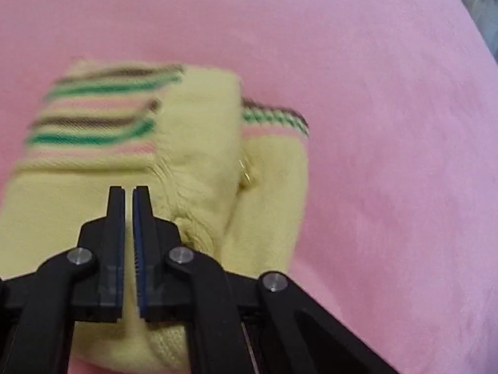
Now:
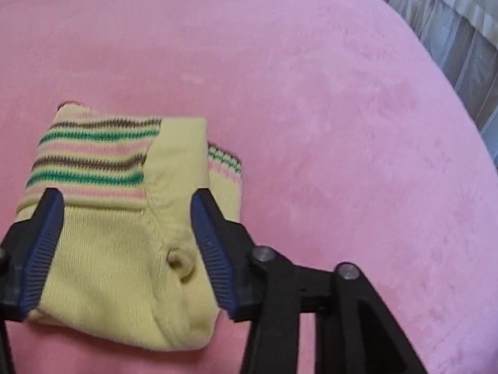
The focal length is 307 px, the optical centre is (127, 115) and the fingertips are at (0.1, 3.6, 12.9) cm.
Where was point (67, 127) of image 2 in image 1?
[69, 83]
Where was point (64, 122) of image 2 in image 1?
[67, 78]
